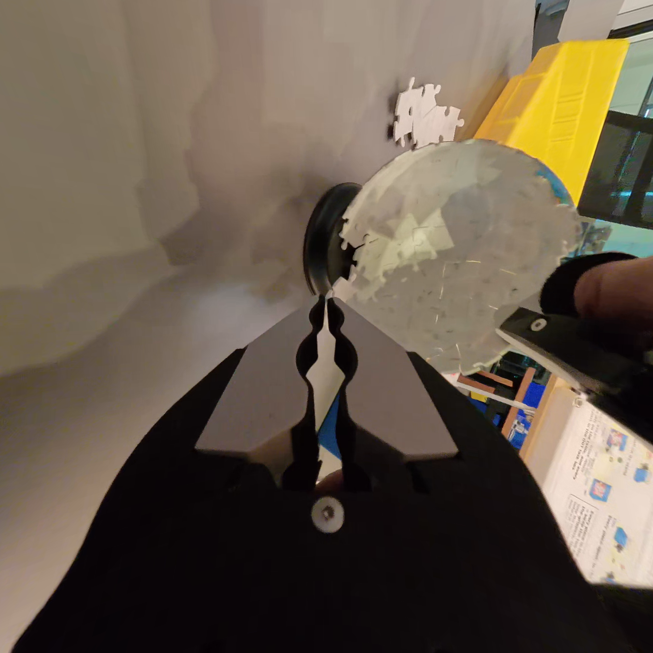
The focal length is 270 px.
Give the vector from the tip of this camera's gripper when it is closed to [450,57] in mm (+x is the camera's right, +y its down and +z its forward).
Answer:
(106, -216, 82)

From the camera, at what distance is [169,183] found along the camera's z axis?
11.3 centimetres

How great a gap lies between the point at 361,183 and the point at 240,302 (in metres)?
0.125

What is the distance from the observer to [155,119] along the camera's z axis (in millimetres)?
104

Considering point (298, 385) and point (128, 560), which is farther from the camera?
point (298, 385)

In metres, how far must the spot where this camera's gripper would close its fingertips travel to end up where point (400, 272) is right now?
0.104

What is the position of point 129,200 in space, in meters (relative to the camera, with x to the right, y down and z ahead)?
(-0.076, -0.048, 0.105)

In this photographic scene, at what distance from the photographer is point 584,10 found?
536mm

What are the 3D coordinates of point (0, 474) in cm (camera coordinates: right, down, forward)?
(-12.0, 5.5, 10.1)

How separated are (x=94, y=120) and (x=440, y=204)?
0.192m

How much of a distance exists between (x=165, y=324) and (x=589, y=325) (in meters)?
0.167

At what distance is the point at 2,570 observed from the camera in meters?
0.110

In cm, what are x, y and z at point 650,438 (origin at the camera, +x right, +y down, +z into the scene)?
(8.8, 3.1, 7.5)

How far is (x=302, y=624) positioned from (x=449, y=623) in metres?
0.021

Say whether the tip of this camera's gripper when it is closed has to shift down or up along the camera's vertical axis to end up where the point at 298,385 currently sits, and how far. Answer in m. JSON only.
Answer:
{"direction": "down", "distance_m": 0.032}

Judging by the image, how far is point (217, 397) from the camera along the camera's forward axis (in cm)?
7.7

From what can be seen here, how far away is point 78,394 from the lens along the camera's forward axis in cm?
11.2

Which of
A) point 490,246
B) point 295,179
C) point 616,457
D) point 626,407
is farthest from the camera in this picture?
point 616,457

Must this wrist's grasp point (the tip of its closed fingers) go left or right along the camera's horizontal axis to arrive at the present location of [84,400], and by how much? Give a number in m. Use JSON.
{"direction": "left", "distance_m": 0.101}

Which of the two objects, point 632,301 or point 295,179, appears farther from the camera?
point 295,179

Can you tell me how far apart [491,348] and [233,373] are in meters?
0.158

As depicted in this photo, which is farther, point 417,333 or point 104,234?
point 417,333

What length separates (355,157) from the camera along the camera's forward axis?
187mm

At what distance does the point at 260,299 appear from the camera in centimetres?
16.5

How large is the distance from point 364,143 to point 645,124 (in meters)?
1.440

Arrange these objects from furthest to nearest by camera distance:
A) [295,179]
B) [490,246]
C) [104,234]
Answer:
[490,246]
[295,179]
[104,234]

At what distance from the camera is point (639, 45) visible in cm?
315.1
